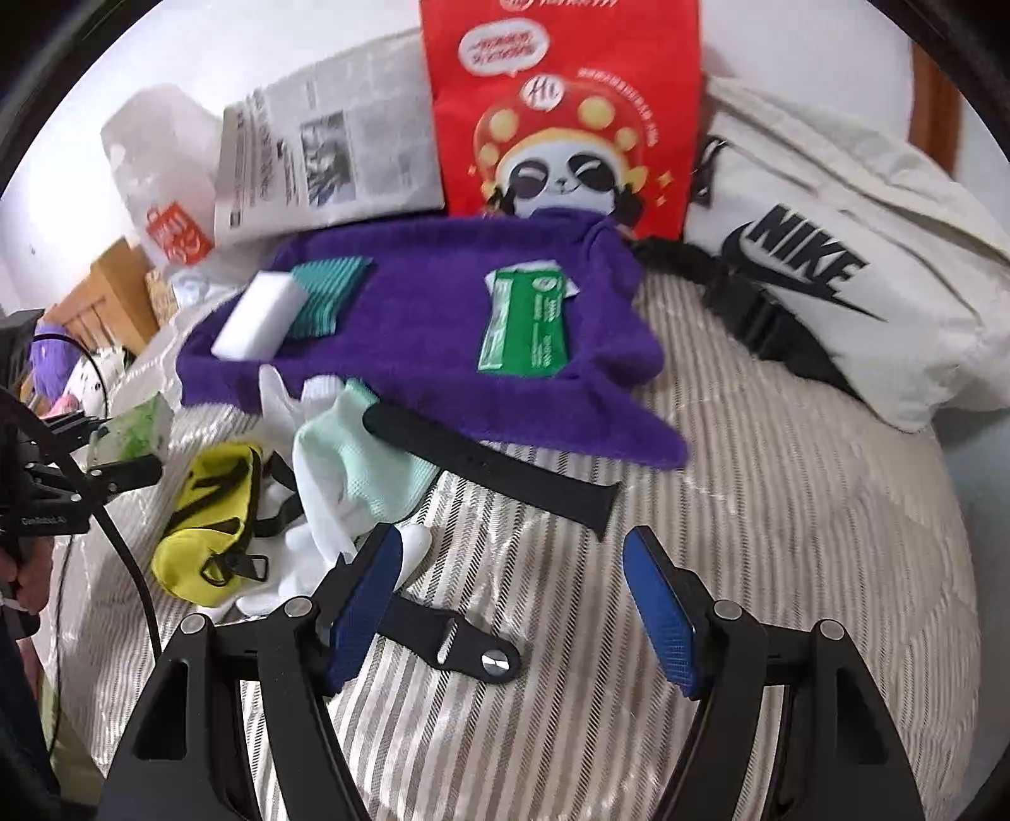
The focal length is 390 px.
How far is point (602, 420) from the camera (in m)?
0.185
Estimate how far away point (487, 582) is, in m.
0.164
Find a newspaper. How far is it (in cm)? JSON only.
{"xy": [334, 143], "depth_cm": 28.4}
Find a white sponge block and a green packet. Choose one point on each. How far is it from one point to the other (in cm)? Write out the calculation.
White sponge block: at (261, 320), depth ≈ 23.6 cm
Green packet: at (524, 337), depth ≈ 24.6 cm
Difference across the image ≈ 19.5 cm
Depth difference = 24.6 − 23.6 = 1.0 cm
Distance = √(difference across the image² + depth difference²) = √(19.5² + 1.0²) = 19.5 cm
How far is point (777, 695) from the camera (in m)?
0.112
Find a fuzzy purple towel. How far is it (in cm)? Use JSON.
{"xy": [411, 329], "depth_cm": 27.1}
